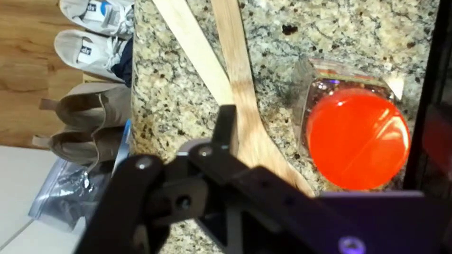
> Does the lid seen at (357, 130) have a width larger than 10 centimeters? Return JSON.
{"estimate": false}
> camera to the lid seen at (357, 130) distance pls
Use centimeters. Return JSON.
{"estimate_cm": 18.6}
